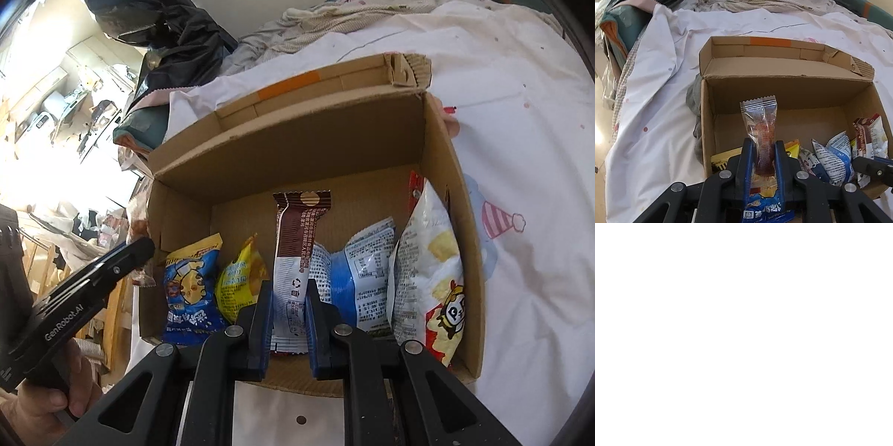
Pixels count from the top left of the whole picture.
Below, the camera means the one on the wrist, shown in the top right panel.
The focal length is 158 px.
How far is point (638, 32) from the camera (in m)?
0.312
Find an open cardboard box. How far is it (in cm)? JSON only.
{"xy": [787, 91], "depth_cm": 22.5}
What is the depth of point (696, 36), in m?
0.415
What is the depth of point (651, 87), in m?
0.297
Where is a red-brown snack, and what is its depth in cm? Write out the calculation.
Pixel: (760, 117)
Edges: (757, 98), (772, 175)
Span in pixels = √((772 - 757)² + (175 - 98)²) = 78 px
True span ≈ 6.1 cm
Depth = focal length × true span / span in pixels = 158 × 6.1 / 78 = 12.4 cm
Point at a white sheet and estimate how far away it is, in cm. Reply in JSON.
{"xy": [659, 84], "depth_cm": 30.7}
